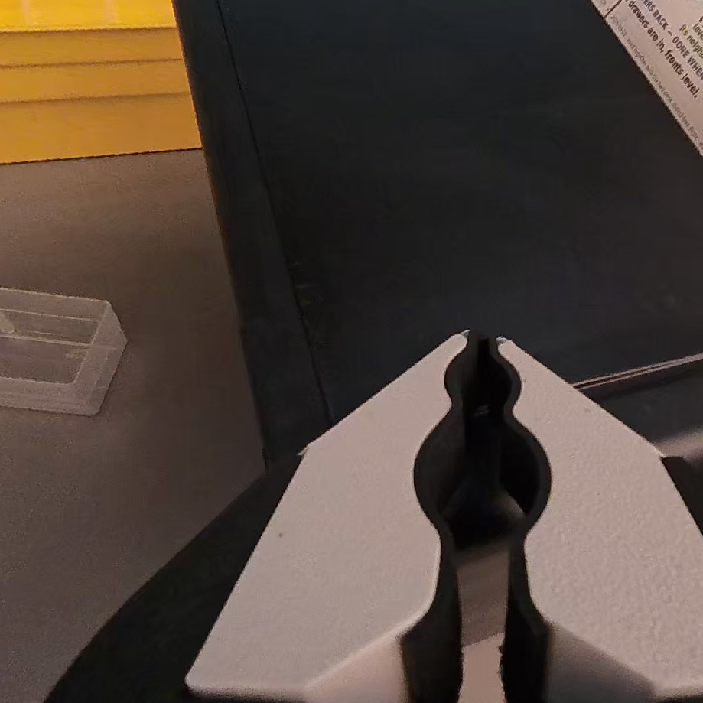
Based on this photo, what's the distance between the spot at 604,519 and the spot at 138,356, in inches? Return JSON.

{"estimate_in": 14.6}

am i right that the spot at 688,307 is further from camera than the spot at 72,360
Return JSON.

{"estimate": false}

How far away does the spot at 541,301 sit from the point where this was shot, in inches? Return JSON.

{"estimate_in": 6.4}

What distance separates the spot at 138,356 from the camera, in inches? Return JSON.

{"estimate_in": 16.3}

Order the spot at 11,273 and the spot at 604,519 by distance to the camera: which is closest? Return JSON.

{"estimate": "spot at 604,519"}

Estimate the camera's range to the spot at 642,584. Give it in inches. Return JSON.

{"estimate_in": 2.6}

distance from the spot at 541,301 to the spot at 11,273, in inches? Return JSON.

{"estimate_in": 15.2}

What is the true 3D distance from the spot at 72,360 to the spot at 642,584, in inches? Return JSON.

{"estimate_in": 15.6}

